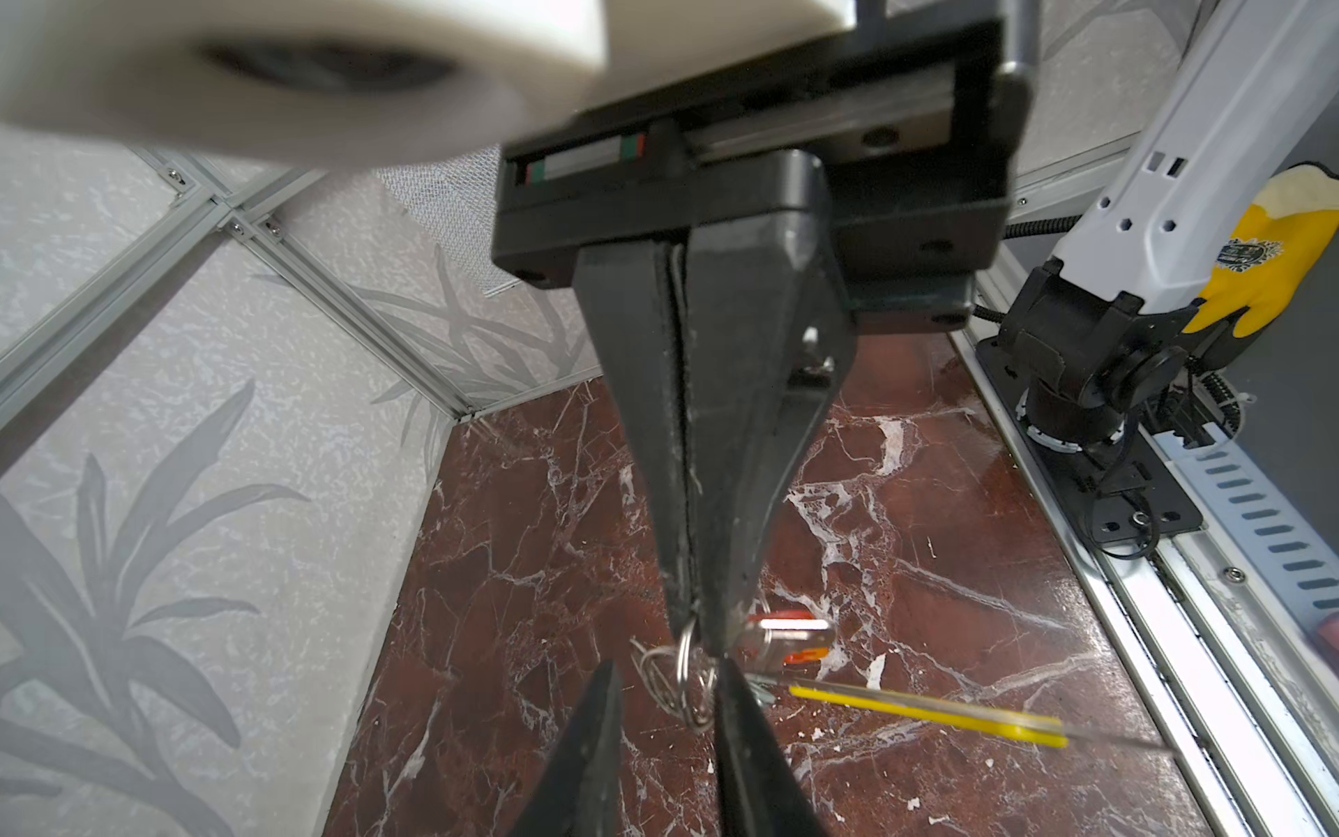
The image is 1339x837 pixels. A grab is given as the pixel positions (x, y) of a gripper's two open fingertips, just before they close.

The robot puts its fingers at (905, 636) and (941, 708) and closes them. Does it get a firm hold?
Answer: No

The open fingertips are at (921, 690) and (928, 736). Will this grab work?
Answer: Yes

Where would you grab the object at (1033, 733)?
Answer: [[934, 685], [939, 743]]

